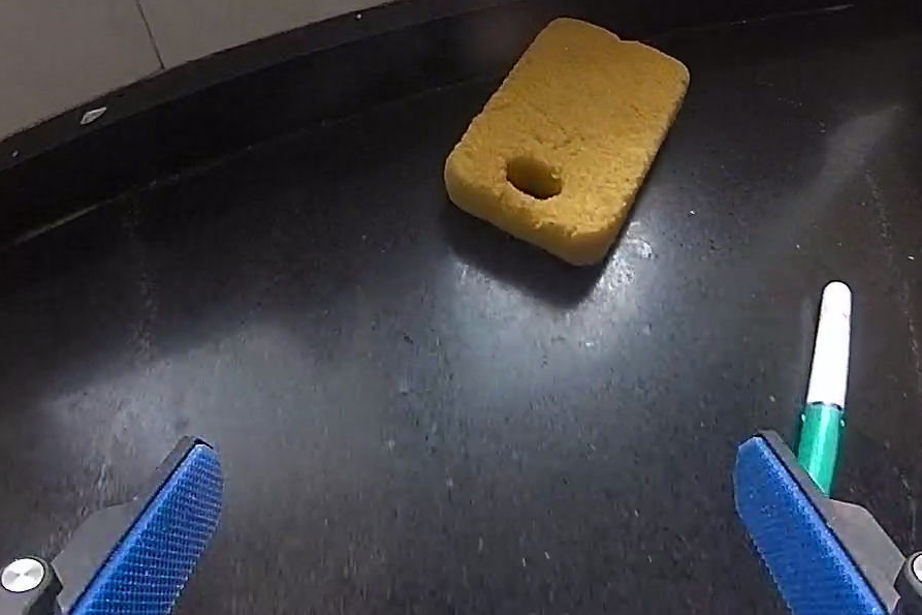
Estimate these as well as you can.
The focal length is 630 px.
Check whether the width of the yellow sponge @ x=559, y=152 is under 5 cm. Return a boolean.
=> false
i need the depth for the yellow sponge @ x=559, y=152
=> The distance from the camera to the yellow sponge @ x=559, y=152 comes out to 22.0 cm.
